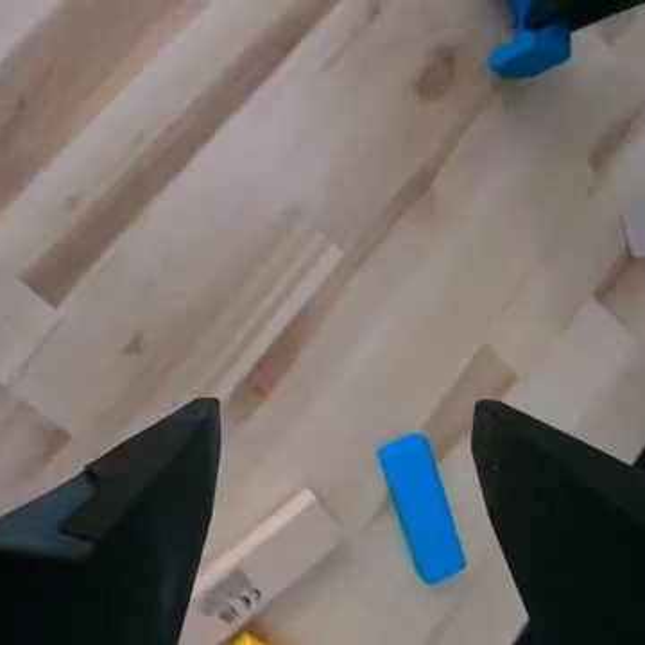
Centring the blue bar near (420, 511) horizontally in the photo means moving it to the left.
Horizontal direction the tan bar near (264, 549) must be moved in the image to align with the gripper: right.
